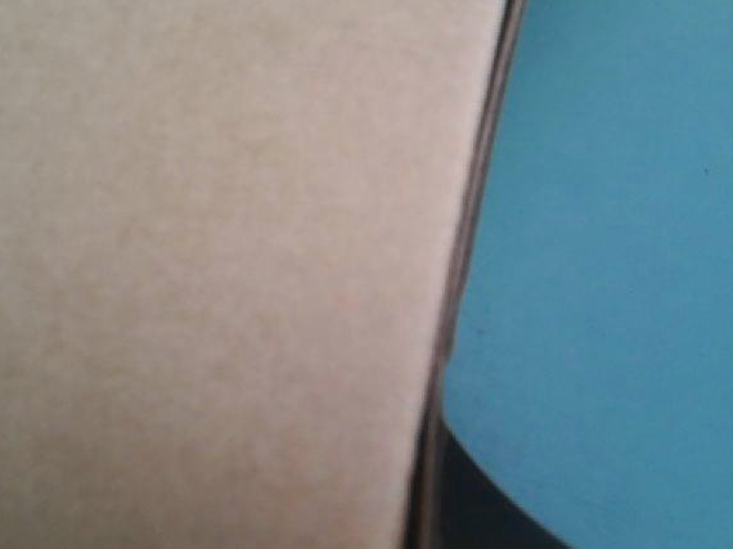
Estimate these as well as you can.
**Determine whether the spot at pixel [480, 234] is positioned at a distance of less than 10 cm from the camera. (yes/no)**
No

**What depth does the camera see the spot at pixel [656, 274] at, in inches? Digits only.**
10.2

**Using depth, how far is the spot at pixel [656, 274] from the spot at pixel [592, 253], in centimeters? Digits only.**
2.6

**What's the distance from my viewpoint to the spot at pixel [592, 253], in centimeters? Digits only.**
26.2

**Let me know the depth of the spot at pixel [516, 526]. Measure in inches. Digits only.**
3.0

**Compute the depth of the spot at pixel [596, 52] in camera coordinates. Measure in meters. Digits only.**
0.292

